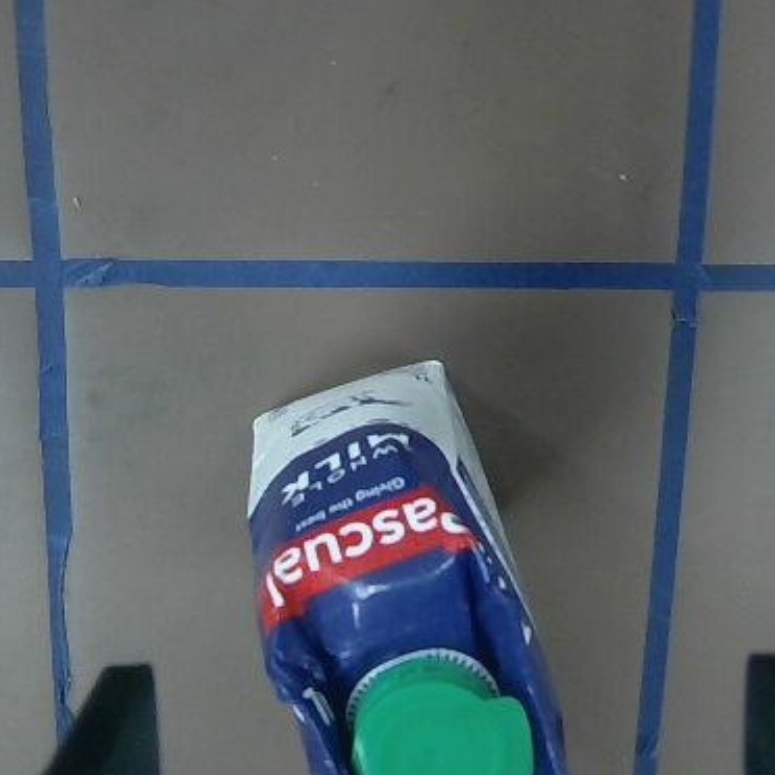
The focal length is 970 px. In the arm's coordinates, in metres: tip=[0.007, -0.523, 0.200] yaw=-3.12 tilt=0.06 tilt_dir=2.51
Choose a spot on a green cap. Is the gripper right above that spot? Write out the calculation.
Green cap: pixel (432, 748)
Where the gripper would land: (422, 587)
Gap right in the image ≈ -0.001 m
Gap up in the image ≈ -0.026 m
Image right, in the arm's axes = (cos(yaw), sin(yaw)) = (cos(-3.12), sin(-3.12)) = (-1.000, -0.022)
Image up, in the arm's axes = (-sin(yaw), cos(yaw)) = (0.022, -1.000)
Move = gap right × image right + gap up × image up = -0.001 × (-1.000, -0.022) + (-0.026) × (0.022, -1.000) = (0.000, 0.026) m
New position = tip + move = (0.007, -0.523) + (0.000, 0.026) = (0.007, -0.497) m
Length of the move = √(0.000² + 0.026²) = 0.026 m
Lined up (within 0.02 m)? 0.026 ≥ 0.02, so no
